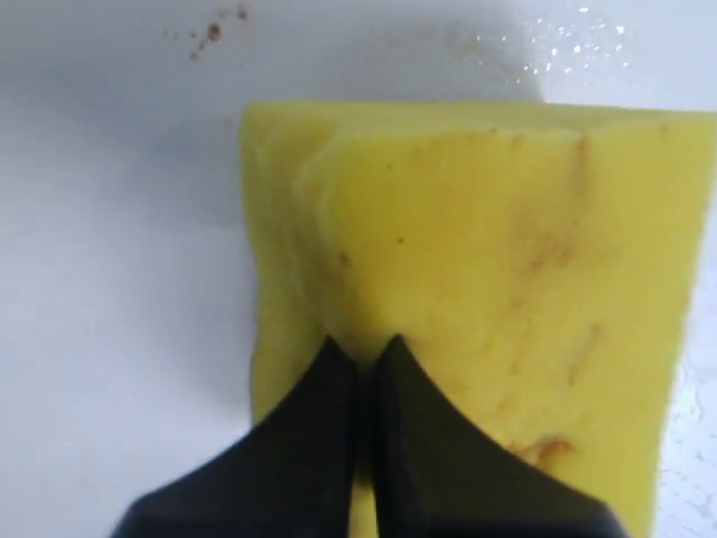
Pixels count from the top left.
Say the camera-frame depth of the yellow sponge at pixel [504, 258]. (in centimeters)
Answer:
about 13 centimeters
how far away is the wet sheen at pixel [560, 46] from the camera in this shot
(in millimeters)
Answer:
about 189 millimeters
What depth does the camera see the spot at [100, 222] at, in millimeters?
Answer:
about 178 millimeters
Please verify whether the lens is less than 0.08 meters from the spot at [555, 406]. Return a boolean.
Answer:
false
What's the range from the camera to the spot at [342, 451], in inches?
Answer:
about 3 inches
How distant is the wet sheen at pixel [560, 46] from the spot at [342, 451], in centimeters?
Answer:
about 17 centimeters
